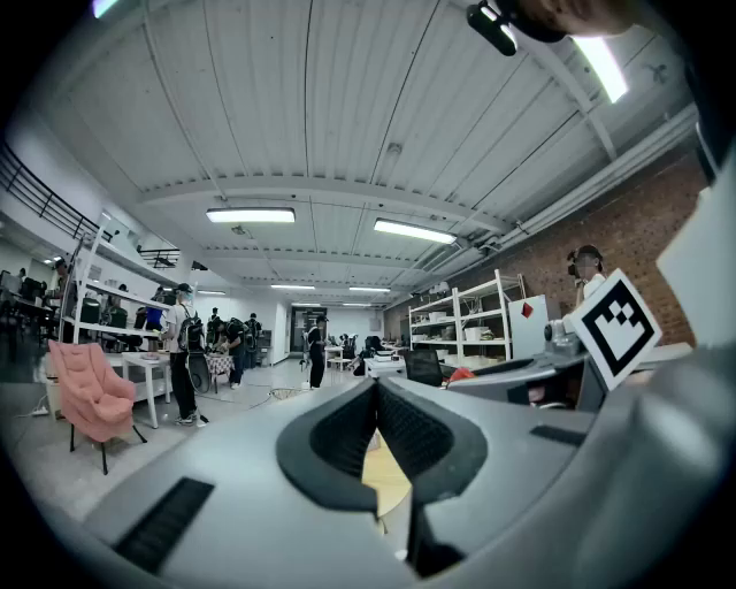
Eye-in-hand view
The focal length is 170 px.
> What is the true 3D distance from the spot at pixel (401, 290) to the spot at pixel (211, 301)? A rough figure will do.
Around 6.4 metres, point to point.
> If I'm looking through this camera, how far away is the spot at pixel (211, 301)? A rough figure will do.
Roughly 4.7 metres.
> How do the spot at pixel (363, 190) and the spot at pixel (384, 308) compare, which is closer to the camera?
The spot at pixel (363, 190) is closest.
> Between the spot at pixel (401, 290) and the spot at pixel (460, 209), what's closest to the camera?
The spot at pixel (460, 209), by the look of it.
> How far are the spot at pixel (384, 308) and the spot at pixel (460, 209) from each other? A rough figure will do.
I'd say 3.9 metres.
